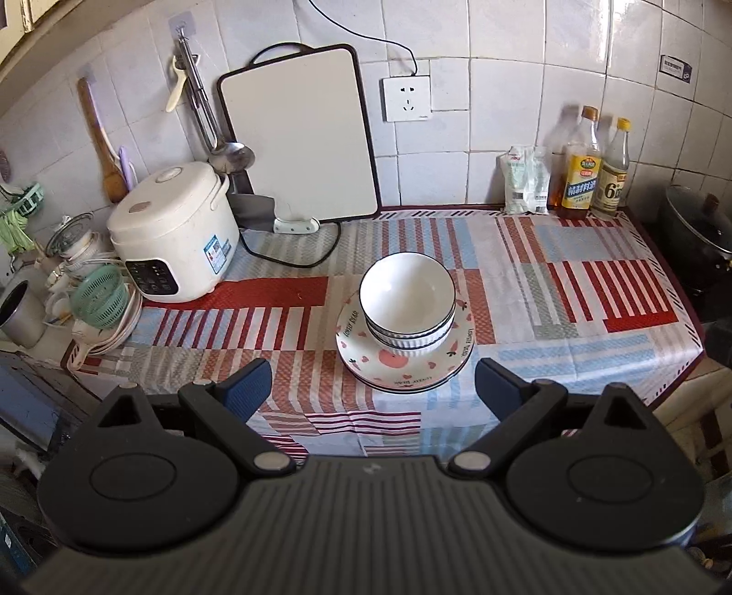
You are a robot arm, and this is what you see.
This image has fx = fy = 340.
green strainer (x, y) = column 99, row 300
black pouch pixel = no black pouch in view
the point at column 592, row 71 camera distance (millimeters) = 479
pixel of the rice cooker = column 174, row 229
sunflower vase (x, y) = sunflower vase not visible
depth at the point at column 531, row 53 (millimeters) = 485
